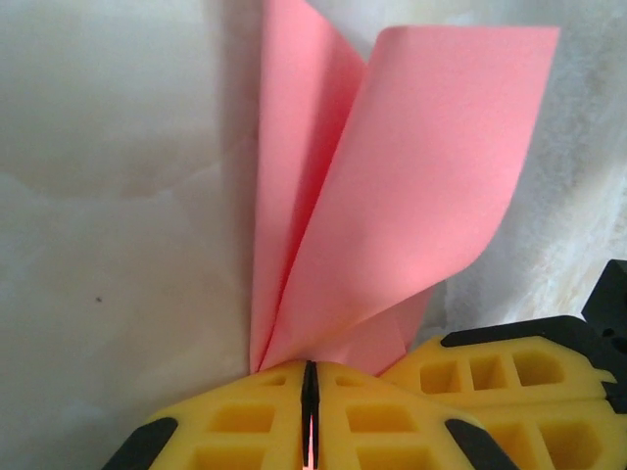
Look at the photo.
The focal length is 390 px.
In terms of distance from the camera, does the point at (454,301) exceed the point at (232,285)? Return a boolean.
true
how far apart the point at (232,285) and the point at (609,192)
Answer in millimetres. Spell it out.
two hundred twenty-one millimetres
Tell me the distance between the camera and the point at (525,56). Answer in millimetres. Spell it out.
sixty-two millimetres
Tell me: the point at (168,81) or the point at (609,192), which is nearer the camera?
the point at (168,81)
